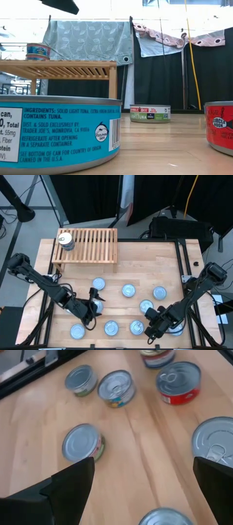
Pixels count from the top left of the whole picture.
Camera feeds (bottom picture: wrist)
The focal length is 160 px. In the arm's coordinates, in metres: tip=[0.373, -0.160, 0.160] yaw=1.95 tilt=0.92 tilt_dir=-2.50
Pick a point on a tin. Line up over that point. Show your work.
Tin: pixel (164, 516)
Going straight down, the gripper lands at: (169, 501)
Error right in the image ≈ -0.007 m
Error up in the image ≈ -0.024 m
Image right, in the arm's axes = (cos(yaw), sin(yaw)) = (cos(1.95), sin(1.95)) = (-0.370, 0.929)
Image up, in the arm's axes = (-sin(yaw), cos(yaw)) = (-0.929, -0.370)
Move = error right × image right + error up × image up = -0.007 × (-0.370, 0.929) + (-0.024) × (-0.929, -0.370) = (0.025, 0.002) m
New position = tip + move = (0.373, -0.160) + (0.025, 0.002) = (0.398, -0.158) m
Distance to move = √(0.025² + 0.002²) = 0.025 m
Already lined up (within 0.02 m)? 0.025 ≥ 0.02, so no
